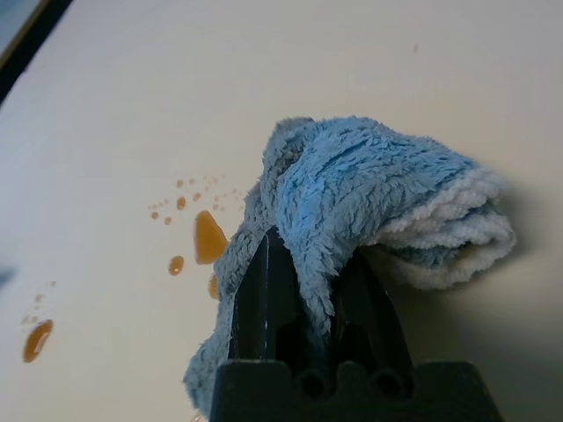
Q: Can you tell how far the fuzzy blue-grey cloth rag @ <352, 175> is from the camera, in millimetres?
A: 98 mm
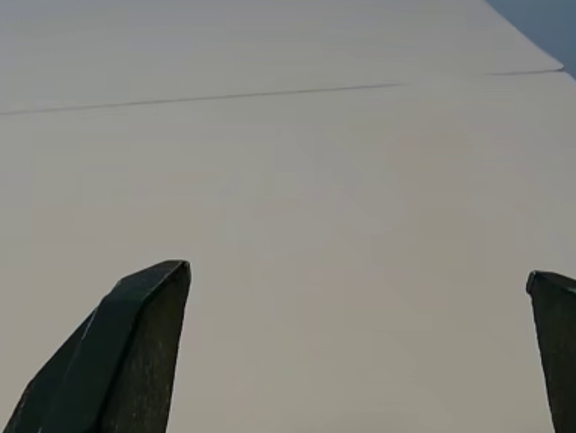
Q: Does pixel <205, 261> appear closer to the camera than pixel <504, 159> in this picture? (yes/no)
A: yes
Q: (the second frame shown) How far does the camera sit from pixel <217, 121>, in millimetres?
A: 409 mm
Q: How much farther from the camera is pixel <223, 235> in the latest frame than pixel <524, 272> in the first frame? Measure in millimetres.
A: 175 mm
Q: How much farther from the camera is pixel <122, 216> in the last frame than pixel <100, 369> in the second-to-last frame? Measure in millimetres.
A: 99 mm
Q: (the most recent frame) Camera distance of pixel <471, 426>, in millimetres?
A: 193 mm
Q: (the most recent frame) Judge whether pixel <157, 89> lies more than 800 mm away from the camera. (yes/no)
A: no
